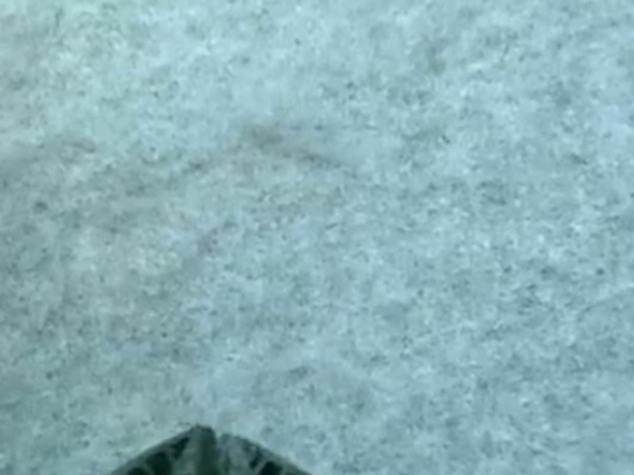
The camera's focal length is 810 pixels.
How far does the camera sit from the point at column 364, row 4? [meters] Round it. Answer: 0.22
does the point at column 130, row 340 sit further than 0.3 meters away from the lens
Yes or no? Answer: no
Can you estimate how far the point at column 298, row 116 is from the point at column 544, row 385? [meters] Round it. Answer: 0.09
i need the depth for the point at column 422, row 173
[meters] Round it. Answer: 0.20
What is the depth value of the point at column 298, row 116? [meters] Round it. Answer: 0.20
